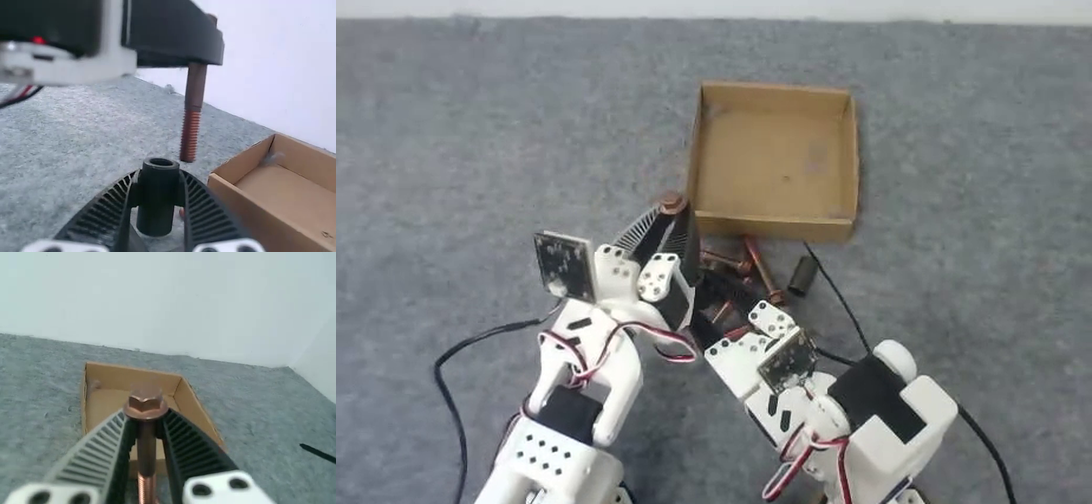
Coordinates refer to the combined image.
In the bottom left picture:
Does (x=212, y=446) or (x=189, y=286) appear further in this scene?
(x=189, y=286)

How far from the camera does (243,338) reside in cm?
73.6

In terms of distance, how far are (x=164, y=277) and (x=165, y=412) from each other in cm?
49.8

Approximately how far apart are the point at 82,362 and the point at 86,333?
9.5 centimetres

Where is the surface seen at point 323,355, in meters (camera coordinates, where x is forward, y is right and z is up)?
(0.814, 0.544, 0.073)

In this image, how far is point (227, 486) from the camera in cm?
6.9

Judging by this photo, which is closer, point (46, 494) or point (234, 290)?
point (46, 494)

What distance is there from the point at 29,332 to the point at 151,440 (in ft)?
1.75

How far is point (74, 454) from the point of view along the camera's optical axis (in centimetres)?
8.7

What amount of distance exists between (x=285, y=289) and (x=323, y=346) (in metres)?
0.30

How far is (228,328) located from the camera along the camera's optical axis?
2.288ft

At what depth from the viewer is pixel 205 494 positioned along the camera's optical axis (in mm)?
71

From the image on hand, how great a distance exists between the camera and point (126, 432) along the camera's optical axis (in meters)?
0.10

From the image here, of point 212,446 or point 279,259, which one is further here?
point 279,259

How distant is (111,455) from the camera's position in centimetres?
8.8

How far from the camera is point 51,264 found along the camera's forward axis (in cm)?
47.0

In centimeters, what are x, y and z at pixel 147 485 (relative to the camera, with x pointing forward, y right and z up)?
(14.3, -1.0, -6.5)
